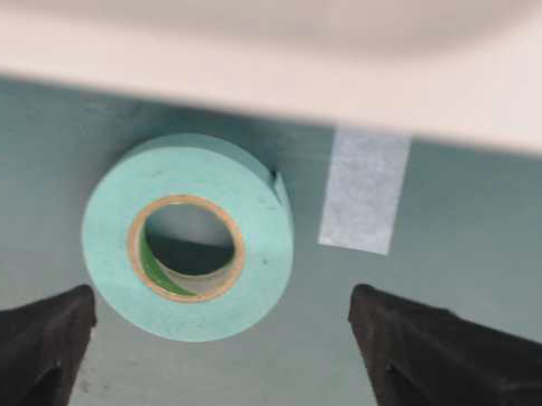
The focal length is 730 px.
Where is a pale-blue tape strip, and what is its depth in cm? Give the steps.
Location: (364, 188)
Endpoints: (325, 184), (400, 196)
Size in the image = √((400 − 325)² + (196 − 184)²) = 76 px
Actual size ≈ 1.8 cm
Distance = focal length × actual size / size in the image = 730 × 1.8 / 76 = 17.3 cm
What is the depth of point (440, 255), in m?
0.184
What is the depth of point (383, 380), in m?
0.142
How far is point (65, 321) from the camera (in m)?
0.146
